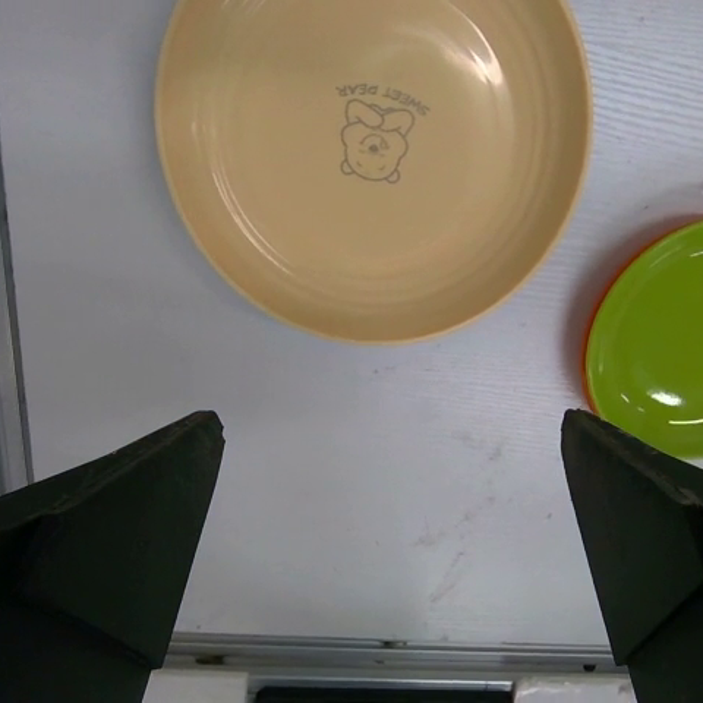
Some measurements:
- forward reach from the jaw tips to the tan plate near (378, 161): 17.2 centimeters
